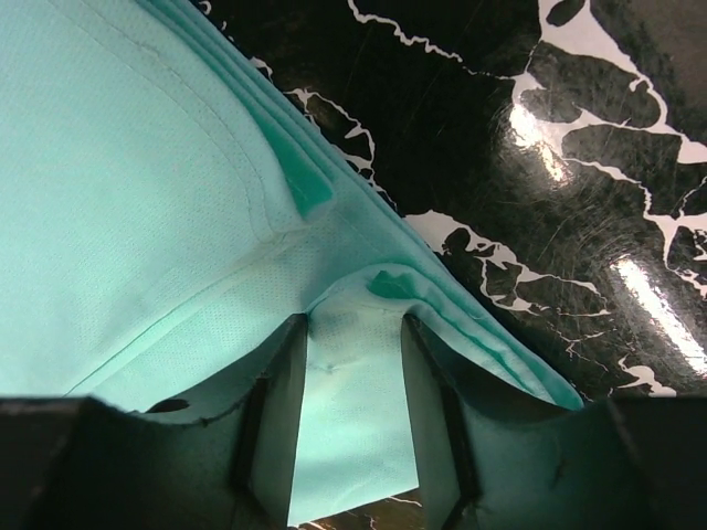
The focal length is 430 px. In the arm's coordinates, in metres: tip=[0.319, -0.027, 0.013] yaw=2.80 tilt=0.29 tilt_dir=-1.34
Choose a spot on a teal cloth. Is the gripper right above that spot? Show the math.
Teal cloth: at (180, 214)
Going straight down, the gripper lands at: (353, 324)
Gap right in the picture ≈ -0.052 m
Gap up in the picture ≈ 0.041 m
Picture right, in the arm's axes = (cos(yaw), sin(yaw)) = (cos(2.80), sin(2.80)) = (-0.942, 0.335)
Picture up, in the arm's axes = (-sin(yaw), cos(yaw)) = (-0.335, -0.942)
Move = gap right × picture right + gap up × picture up = -0.052 × (-0.942, 0.335) + 0.041 × (-0.335, -0.942) = (0.035, -0.056) m
Goal = tip + move = (0.319, -0.027) + (0.035, -0.056) = (0.354, -0.083) m
Distance to move = √(0.035² + (-0.056)²) = 0.066 m
Lined up (within 0.02 m)? 0.066 ≥ 0.02, so no
